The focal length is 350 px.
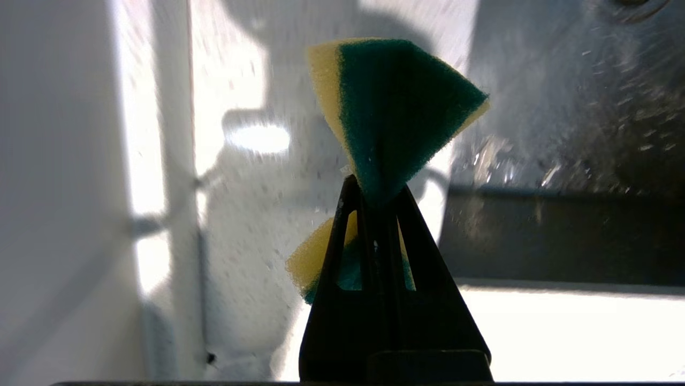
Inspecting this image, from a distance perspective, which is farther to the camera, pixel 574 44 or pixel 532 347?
pixel 574 44

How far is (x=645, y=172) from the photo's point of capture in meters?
0.446

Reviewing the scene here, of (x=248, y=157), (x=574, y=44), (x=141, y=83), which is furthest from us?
(x=574, y=44)

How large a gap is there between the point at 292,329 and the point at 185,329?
0.236 ft

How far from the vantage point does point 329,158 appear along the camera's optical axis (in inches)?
8.51

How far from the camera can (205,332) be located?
0.801 ft

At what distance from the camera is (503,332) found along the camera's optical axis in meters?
0.250

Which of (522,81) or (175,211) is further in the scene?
(522,81)

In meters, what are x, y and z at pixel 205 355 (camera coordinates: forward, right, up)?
(0.248, -0.098, -0.112)

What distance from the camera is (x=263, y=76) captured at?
0.658 feet

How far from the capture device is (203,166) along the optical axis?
21.1 cm

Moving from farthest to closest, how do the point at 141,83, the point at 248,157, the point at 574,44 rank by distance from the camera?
1. the point at 574,44
2. the point at 248,157
3. the point at 141,83

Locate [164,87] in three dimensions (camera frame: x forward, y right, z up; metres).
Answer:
(0.170, -0.087, 0.054)

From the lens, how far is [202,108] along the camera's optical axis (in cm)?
20.2

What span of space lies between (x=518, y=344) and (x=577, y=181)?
0.290m

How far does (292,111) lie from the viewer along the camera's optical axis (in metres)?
0.207

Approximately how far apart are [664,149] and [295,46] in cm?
49.8

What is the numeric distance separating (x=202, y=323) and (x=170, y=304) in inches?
2.11

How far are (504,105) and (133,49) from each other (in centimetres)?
38.9

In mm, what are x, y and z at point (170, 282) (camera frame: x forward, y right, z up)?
(187, -92, -45)

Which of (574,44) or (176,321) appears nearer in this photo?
(176,321)

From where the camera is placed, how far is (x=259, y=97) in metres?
0.203
